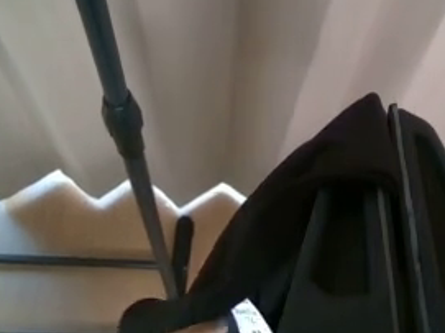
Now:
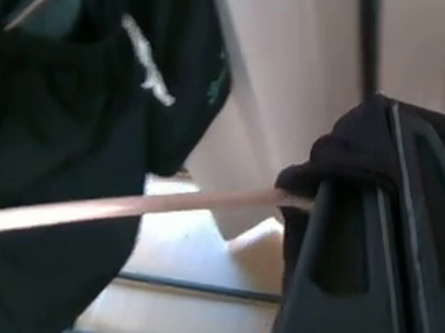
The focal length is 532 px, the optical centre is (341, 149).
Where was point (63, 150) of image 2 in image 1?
out of view
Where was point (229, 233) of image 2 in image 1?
[2, 190]
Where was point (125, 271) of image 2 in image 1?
out of view
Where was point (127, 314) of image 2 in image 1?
out of view
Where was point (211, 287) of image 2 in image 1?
out of view
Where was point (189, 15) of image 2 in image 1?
out of view
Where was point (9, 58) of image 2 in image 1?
out of view
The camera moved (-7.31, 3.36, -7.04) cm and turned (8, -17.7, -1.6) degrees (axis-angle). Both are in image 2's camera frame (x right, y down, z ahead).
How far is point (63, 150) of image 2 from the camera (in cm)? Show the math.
Match in image 1: out of view, so can't triangulate
Estimated depth ≈ 60.6 cm
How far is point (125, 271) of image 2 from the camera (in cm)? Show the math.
Match in image 1: out of view, so can't triangulate
Estimated depth ≈ 135.0 cm
